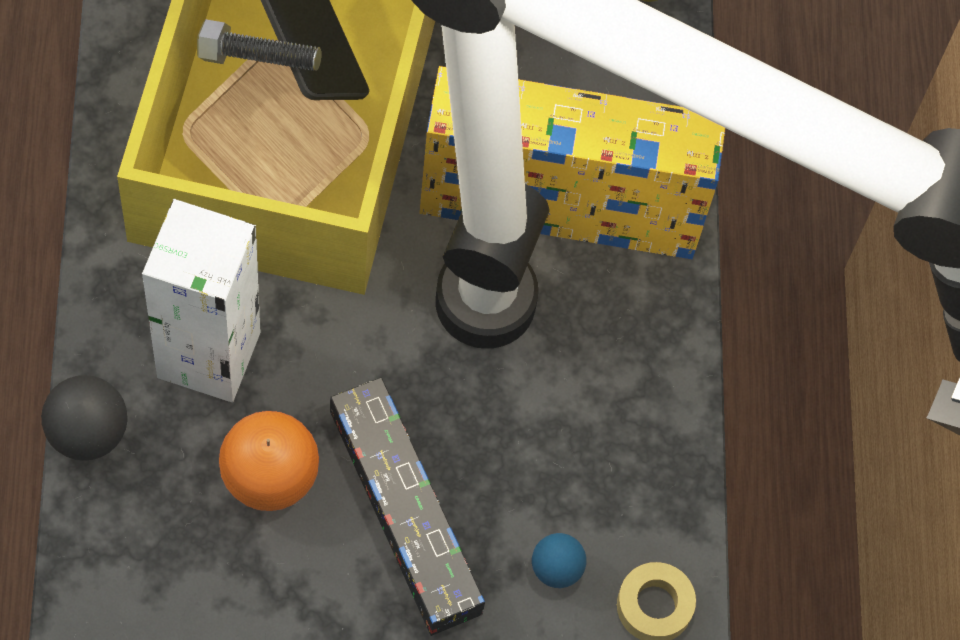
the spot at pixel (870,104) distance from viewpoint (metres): 3.0
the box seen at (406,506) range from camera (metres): 2.0
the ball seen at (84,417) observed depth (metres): 2.0
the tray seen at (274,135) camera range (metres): 2.1
